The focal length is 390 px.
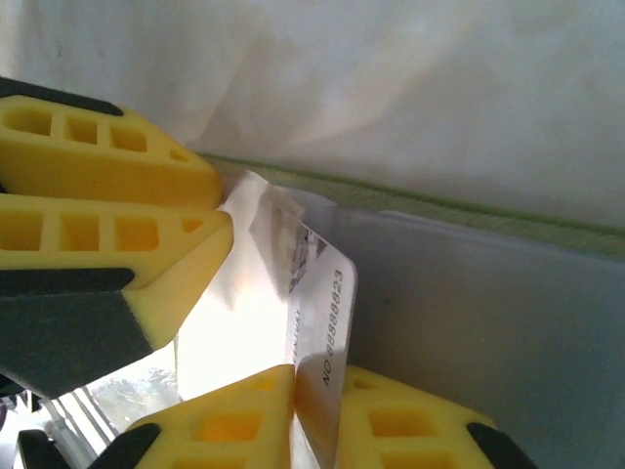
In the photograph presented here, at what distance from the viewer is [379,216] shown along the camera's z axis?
95 mm

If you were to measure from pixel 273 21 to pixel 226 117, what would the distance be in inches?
1.28

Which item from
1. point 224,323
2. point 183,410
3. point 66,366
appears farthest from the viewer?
point 224,323

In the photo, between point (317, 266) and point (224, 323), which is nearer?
point (317, 266)

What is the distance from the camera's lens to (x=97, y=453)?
25.6 centimetres

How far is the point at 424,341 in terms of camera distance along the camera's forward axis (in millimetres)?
92

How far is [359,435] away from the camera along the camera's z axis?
61mm

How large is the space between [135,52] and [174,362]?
130 mm

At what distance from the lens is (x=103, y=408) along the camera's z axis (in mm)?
233

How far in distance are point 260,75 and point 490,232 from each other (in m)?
0.077

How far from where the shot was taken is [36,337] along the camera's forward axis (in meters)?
0.081

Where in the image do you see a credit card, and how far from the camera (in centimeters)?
(327,322), 7.9 centimeters

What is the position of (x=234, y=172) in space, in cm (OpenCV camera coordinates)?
(-2.5, -2.1, 12.4)

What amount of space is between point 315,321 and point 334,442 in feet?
0.079

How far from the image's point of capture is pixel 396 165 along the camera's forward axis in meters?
0.091

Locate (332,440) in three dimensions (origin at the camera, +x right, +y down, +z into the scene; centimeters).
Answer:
(0.4, 4.0, 7.6)

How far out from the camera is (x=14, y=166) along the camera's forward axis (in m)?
0.096

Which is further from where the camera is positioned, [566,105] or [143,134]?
[143,134]
